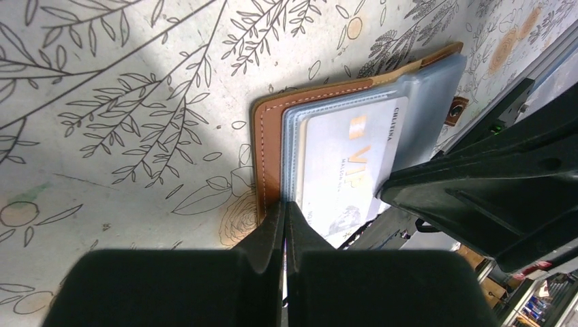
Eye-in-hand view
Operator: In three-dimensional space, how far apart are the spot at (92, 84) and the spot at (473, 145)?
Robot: 7.0 in
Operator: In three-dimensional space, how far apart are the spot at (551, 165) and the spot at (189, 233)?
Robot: 6.7 in
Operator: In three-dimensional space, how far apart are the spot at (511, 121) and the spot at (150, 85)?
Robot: 16.4 in
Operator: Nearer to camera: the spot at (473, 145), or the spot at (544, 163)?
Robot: the spot at (544, 163)
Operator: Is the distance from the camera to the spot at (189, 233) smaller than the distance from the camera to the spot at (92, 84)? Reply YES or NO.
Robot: NO
